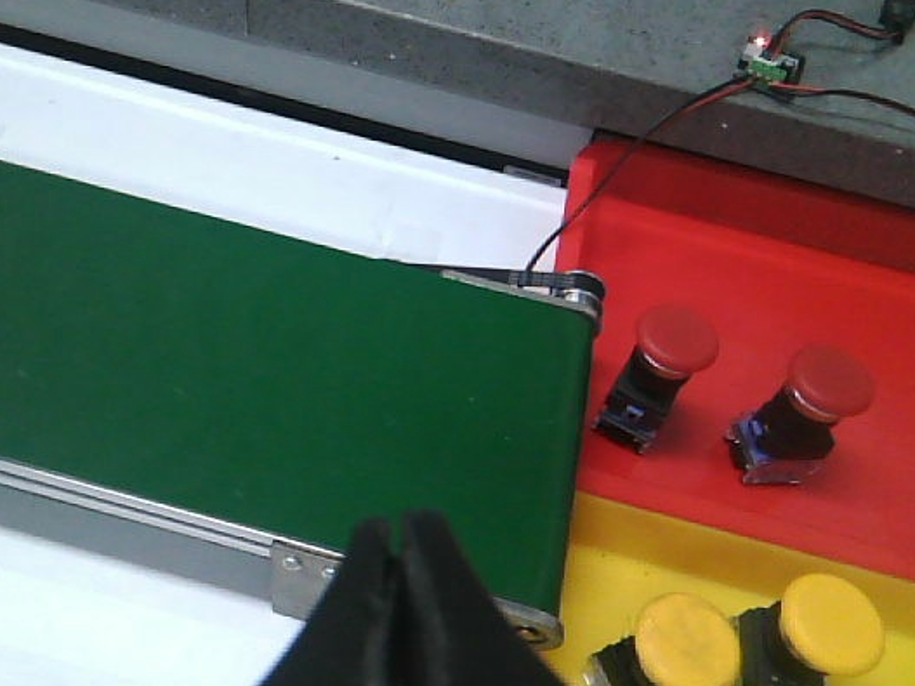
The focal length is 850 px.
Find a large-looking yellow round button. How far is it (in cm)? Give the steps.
Position in the image: (686, 646)
Edge pixels: (636, 646), (737, 646)
Span in the image = 737 - 636 = 101 px
Real span ≈ 3.6 cm
Distance from the camera = focal length × real span / span in the image = 850 × 3.6 / 101 = 30.3 cm
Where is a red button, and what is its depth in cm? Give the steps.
Position in the image: (676, 336)
Edge pixels: (648, 310), (706, 368)
Span in the image = √((706 - 648)² + (368 - 310)²) = 82 px
Real span ≈ 3.6 cm
Distance from the camera = focal length × real span / span in the image = 850 × 3.6 / 82 = 37.3 cm
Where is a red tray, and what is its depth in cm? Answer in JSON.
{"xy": [683, 223], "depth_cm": 54.4}
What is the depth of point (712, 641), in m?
0.306
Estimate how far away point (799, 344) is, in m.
0.494
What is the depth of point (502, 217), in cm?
53.5
